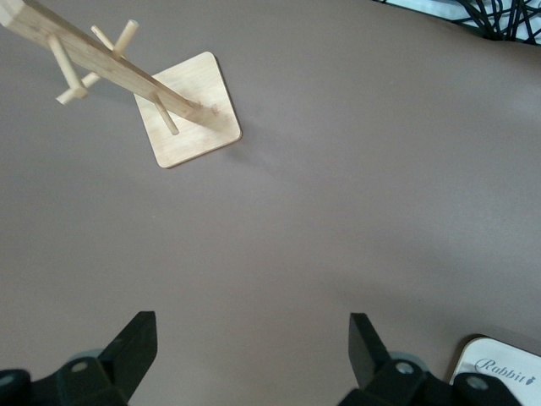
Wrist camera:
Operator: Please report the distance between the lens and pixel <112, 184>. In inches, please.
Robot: about 24.0 inches
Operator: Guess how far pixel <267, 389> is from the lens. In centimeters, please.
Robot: about 58.0 centimeters
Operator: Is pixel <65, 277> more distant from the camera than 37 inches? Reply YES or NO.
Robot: NO
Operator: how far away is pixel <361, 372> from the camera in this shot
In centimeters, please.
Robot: about 12.8 centimeters
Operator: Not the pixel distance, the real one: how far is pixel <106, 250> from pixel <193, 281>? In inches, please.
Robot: about 7.2 inches
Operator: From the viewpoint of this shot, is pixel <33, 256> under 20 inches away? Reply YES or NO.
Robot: NO
